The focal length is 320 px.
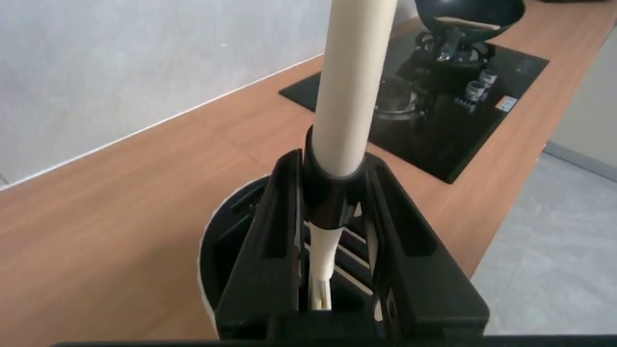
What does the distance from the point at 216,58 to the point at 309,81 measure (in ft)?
0.757

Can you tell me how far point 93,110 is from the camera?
1.766ft

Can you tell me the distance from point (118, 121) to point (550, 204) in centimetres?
202.2

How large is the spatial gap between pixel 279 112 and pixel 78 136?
369 mm

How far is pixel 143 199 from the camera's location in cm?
46.1

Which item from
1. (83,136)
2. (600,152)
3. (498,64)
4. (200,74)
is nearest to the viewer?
(83,136)

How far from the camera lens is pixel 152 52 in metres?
0.563

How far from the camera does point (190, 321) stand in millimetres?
338

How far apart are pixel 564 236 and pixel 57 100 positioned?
2025 millimetres

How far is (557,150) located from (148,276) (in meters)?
2.318

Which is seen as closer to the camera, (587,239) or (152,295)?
(152,295)

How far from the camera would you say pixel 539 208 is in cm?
164.5

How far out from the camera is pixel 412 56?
2.932 feet

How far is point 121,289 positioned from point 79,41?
376 mm

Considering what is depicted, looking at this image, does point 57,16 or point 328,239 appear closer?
point 328,239

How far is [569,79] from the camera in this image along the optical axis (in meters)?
0.881

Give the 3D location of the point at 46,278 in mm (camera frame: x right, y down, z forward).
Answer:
(-302, 117, 362)

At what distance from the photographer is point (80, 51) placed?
0.477 meters

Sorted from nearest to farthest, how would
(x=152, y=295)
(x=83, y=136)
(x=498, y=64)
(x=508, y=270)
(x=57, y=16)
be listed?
(x=152, y=295) < (x=57, y=16) < (x=83, y=136) < (x=498, y=64) < (x=508, y=270)

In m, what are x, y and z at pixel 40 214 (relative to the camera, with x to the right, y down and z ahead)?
(-0.365, 0.050, 0.429)

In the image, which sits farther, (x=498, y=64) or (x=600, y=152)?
(x=600, y=152)

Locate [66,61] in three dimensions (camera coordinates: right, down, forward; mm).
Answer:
(-363, -178, 471)

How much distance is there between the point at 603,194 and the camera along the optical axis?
1792mm
